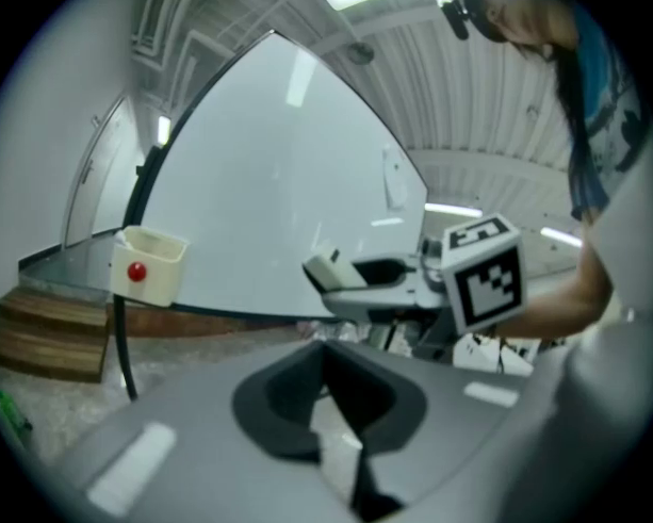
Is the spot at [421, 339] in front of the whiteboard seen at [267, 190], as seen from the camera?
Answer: Yes.
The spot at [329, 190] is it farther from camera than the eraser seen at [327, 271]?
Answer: Yes.
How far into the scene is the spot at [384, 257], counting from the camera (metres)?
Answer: 0.213 metres.
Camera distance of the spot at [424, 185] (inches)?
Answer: 36.6 inches.
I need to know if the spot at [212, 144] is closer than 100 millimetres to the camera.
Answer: No.
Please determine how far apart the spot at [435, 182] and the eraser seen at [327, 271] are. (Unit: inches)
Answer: 125.7 inches.
